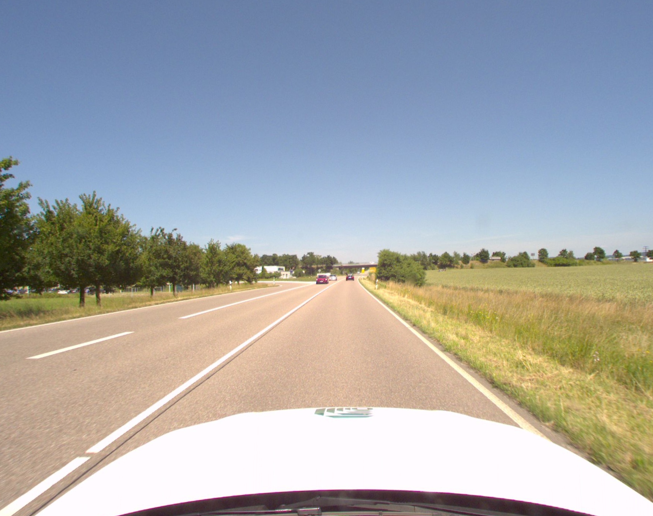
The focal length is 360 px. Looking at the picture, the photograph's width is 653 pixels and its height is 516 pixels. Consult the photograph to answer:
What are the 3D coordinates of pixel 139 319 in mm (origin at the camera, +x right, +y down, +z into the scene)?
(-6518, 2169, 12770)

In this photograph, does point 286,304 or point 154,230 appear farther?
point 154,230

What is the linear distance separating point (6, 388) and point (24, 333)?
654 centimetres

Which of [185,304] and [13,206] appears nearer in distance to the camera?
[13,206]

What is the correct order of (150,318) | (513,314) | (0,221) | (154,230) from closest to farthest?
1. (513,314)
2. (150,318)
3. (0,221)
4. (154,230)

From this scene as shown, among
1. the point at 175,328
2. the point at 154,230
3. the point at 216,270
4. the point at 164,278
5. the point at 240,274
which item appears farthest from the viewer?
the point at 240,274

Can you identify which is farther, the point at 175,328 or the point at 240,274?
the point at 240,274

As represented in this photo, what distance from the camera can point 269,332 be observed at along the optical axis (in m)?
9.45

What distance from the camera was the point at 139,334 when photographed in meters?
9.41

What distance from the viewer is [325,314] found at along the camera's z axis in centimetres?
1329

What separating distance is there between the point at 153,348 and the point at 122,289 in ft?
63.3

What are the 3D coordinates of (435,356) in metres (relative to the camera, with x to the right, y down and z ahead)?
(1.99, 1.78, 6.39)

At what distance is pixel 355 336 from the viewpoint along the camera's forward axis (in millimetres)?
8495

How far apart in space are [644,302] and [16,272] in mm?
29870

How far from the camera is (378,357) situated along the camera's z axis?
6.37 meters

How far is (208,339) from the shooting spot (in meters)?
8.51

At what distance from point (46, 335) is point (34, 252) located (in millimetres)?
14102

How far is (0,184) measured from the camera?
15284 millimetres

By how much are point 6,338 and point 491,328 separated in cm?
1286

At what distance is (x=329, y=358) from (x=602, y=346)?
18.1 feet

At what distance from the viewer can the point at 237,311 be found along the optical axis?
14945 millimetres

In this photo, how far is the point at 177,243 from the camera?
33.8m

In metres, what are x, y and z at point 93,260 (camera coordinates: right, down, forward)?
(-13.46, 0.21, 21.31)
